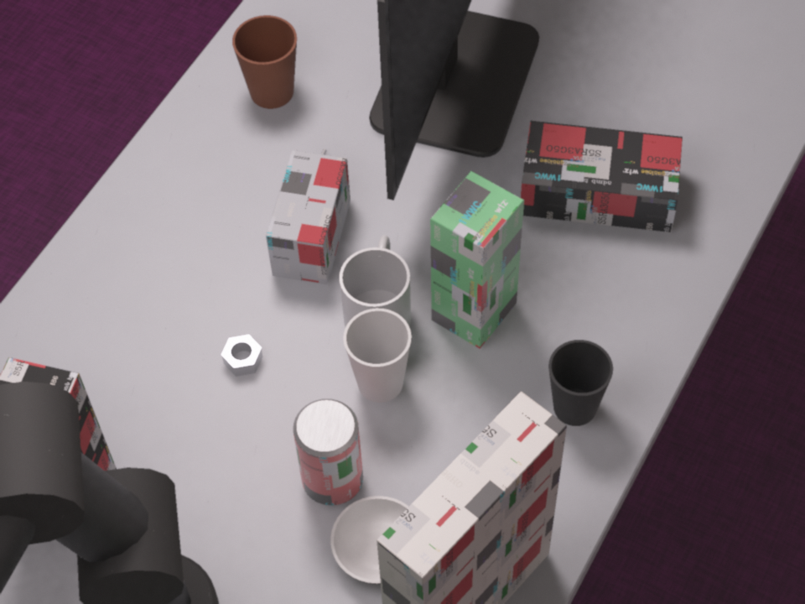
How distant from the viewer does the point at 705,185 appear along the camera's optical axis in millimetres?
1891

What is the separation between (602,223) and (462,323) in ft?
0.753

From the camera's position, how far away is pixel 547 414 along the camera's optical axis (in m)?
1.408

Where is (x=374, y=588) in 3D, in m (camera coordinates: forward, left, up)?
(1.627, 0.029, -0.294)

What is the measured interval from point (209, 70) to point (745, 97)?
67.2cm

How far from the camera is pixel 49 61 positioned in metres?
2.921

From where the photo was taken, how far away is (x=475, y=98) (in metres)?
1.957

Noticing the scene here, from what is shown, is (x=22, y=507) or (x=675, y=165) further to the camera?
(x=675, y=165)

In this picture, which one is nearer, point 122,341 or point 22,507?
point 22,507

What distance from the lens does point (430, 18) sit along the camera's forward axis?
1.726 meters

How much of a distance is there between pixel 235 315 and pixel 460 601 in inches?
19.35

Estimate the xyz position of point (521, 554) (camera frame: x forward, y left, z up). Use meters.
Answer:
(1.548, -0.116, -0.246)

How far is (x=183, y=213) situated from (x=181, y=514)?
392 millimetres

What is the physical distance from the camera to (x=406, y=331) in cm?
168.3

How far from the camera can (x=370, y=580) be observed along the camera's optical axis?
1.606m

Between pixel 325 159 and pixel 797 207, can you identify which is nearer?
pixel 325 159

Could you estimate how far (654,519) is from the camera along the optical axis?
2.404 metres
